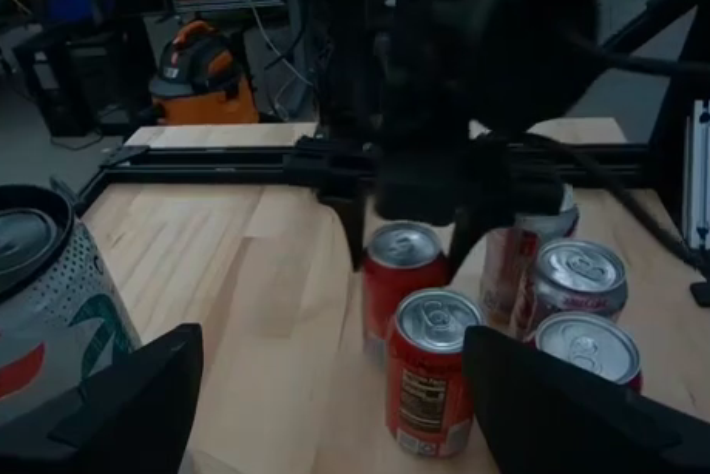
Query: The red can at (578,335) is fixed in place; which horizontal direction should the orange aluminium can at (428,399) be shifted to reach it? Return JSON.
Result: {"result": "right"}
Query: Which vertical image direction should the gripper follow to keep its distance from the orange aluminium can at (428,399)? Return JSON.
Result: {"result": "up"}
